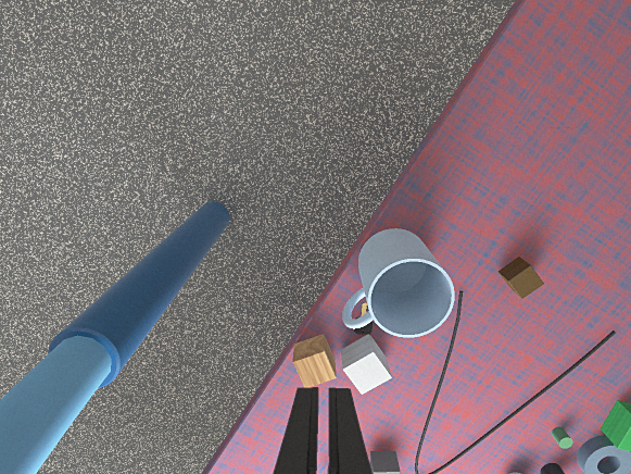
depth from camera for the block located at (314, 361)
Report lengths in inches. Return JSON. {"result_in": 20.3}
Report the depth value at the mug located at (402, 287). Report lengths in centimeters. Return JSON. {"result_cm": 52.7}
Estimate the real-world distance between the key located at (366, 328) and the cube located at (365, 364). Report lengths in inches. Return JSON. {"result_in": 1.9}
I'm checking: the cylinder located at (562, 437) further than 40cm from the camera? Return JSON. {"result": true}
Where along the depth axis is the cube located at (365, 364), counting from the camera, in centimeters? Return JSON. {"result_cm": 51.5}
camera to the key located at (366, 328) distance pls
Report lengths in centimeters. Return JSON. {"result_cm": 54.6}
